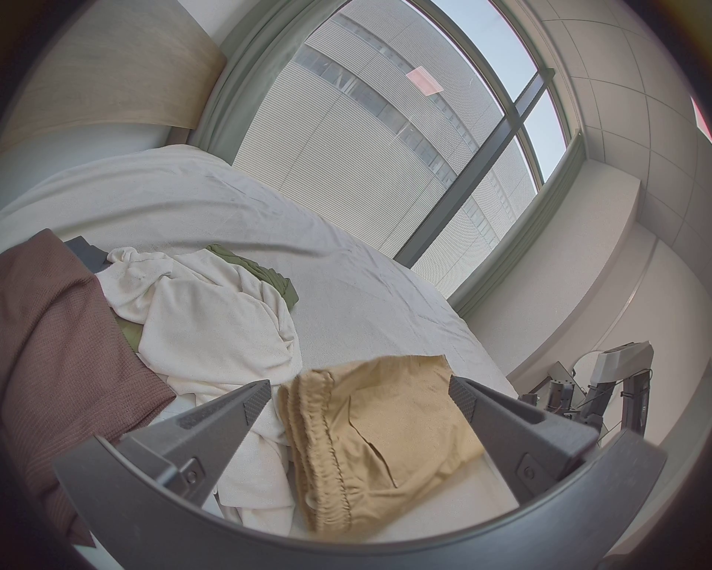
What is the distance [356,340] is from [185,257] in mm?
323

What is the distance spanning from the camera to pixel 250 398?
69 mm

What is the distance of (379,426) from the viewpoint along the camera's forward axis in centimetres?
20.3

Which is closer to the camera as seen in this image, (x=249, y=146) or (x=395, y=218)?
(x=249, y=146)

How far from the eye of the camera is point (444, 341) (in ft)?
2.218

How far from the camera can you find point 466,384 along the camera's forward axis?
79 mm

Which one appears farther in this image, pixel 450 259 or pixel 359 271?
pixel 450 259

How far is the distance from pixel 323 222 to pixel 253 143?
626 mm

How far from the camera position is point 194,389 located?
0.377 ft

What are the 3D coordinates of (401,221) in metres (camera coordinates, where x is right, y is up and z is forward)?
(0.344, 0.476, 1.373)

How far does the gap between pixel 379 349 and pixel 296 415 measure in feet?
0.852

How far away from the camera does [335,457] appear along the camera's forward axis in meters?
0.133

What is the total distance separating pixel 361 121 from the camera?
0.918 m

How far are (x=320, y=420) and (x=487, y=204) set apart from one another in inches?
72.74

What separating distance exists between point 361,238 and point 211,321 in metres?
1.255

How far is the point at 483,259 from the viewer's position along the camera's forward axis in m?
1.694

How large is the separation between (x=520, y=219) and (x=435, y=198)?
37.00 inches

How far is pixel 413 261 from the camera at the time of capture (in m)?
1.462

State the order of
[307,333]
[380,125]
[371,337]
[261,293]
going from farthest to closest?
[380,125], [371,337], [307,333], [261,293]

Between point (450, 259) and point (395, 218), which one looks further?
point (450, 259)

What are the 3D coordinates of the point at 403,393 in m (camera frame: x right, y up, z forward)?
(0.080, -0.183, 0.290)

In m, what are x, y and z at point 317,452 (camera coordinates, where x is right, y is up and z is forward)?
(-0.033, -0.142, 0.128)

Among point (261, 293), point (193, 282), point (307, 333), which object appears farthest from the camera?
point (307, 333)
